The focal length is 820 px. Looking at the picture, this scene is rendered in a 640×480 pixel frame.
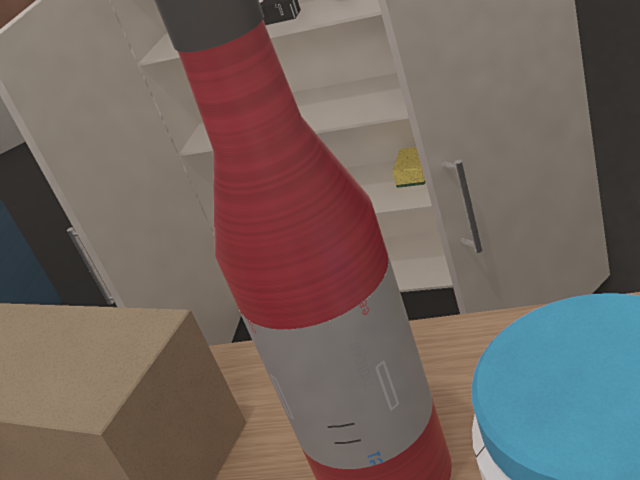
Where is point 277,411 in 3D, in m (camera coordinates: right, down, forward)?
(-0.022, 0.089, 0.422)

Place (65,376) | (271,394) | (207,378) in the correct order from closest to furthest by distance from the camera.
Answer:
1. (65,376)
2. (207,378)
3. (271,394)

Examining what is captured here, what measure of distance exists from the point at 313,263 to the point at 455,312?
4.577ft

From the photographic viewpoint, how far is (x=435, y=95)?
112.7cm

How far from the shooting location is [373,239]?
0.940 ft

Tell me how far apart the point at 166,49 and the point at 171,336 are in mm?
1280

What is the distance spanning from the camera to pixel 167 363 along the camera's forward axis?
36.5 cm

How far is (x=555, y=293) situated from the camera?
146.6 centimetres

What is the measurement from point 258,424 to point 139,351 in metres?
0.086

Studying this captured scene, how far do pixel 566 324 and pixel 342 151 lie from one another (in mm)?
1565

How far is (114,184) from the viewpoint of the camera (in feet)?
4.598

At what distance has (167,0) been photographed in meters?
0.238

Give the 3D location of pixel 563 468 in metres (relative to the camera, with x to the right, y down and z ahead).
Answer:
(0.061, 0.057, 0.205)

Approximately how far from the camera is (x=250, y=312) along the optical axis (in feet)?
0.954

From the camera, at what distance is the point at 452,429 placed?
0.378 metres

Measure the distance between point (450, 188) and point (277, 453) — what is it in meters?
0.846

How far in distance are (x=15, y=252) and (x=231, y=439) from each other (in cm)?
170.1

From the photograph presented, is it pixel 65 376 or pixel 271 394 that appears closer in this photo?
pixel 65 376

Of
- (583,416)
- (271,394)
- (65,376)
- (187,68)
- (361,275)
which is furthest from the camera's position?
(271,394)

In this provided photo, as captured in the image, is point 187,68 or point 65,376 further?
point 65,376

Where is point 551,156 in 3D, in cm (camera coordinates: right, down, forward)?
(38.3, -13.8, 135.2)

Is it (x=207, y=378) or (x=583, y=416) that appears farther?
(x=207, y=378)

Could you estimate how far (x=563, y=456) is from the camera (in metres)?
0.208
